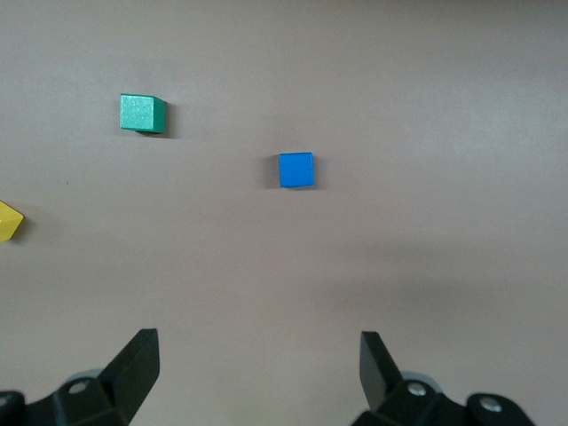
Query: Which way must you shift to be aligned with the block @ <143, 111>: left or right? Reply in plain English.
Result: The side of the gripper that the block @ <143, 111> is on is the left.
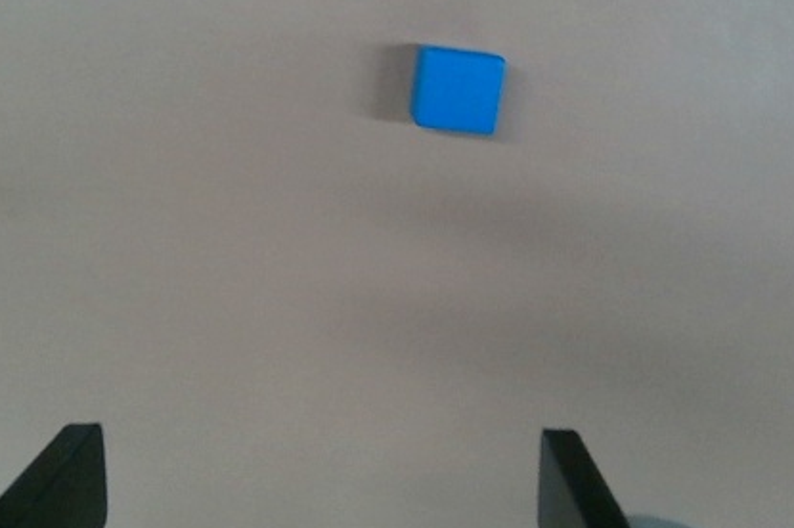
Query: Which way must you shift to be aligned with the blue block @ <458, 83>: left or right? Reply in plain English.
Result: The side of the gripper that the blue block @ <458, 83> is on is the right.
